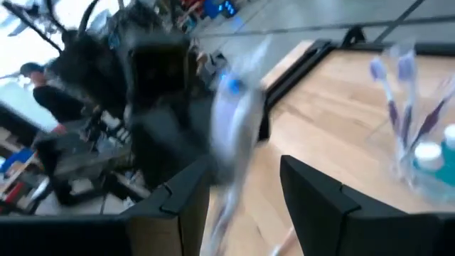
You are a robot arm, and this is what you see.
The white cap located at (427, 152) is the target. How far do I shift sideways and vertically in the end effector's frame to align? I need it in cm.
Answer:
21 centimetres to the right / 6 centimetres down
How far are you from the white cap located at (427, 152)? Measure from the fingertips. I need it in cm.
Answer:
Roughly 26 centimetres
